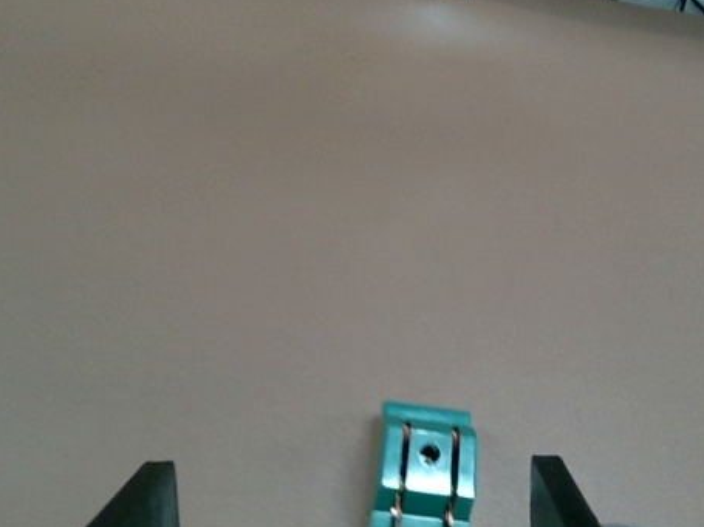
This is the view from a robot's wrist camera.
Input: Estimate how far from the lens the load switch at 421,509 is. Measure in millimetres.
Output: 251 millimetres
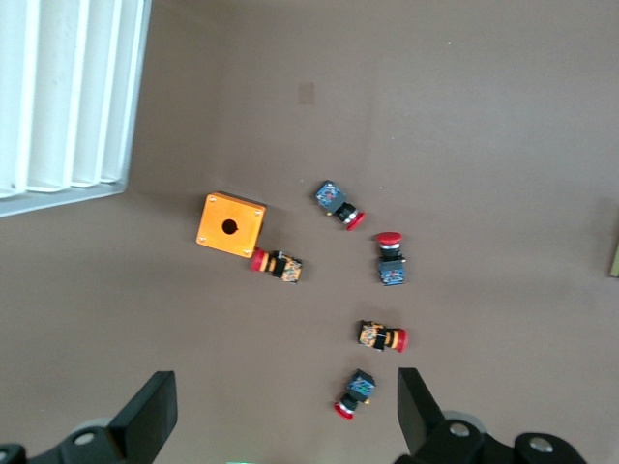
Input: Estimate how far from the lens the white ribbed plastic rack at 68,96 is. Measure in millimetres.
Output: 387 millimetres
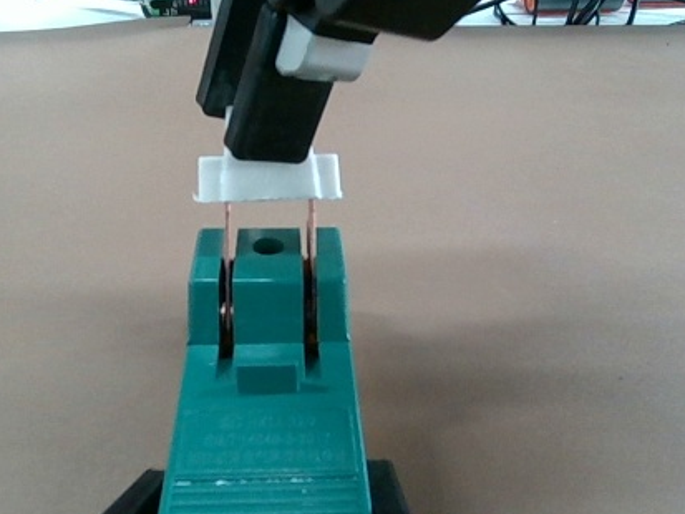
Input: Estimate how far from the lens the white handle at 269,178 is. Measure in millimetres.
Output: 173 millimetres
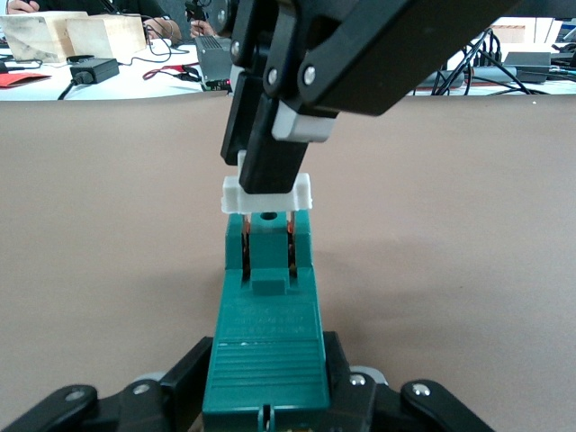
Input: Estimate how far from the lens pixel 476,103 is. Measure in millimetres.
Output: 509 millimetres
